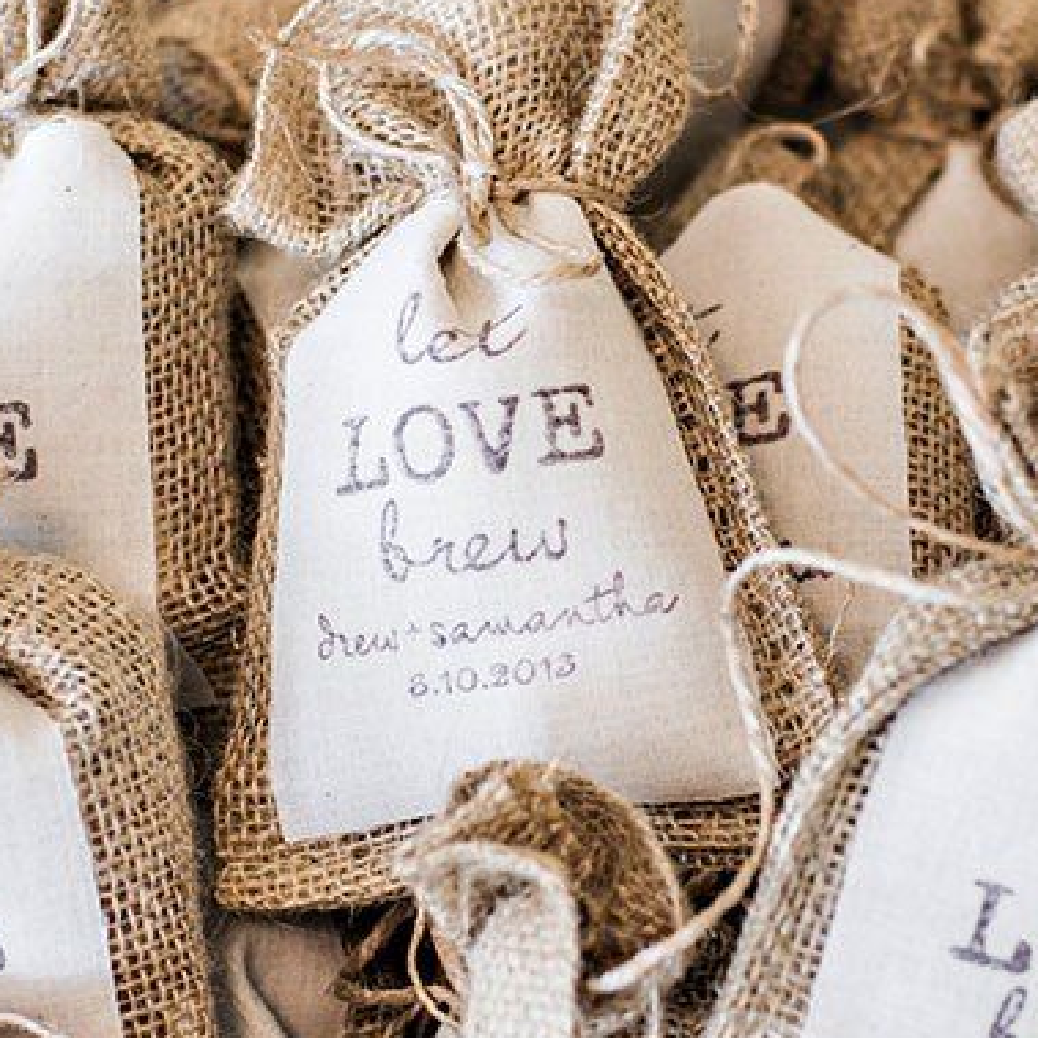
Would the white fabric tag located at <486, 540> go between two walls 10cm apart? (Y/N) Y.
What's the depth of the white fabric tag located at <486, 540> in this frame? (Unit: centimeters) 41.1cm.
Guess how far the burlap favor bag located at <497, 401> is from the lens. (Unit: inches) 16.2in.
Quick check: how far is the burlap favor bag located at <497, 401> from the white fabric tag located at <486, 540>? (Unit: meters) 0.015m.
